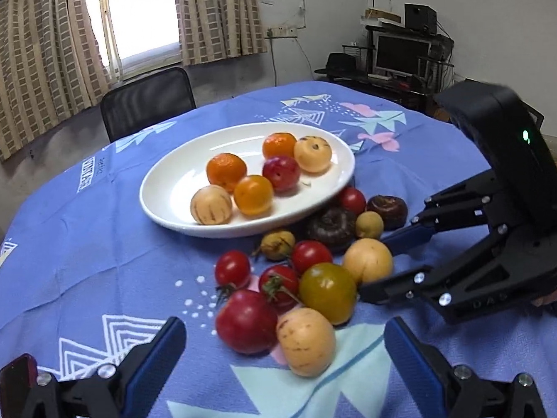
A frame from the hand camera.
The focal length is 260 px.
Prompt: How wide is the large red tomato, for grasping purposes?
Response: about 3.9 cm

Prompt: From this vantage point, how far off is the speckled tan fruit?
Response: about 13.0 cm

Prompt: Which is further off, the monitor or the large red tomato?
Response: the monitor

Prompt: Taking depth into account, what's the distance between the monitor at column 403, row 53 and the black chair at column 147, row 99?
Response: about 158.4 cm

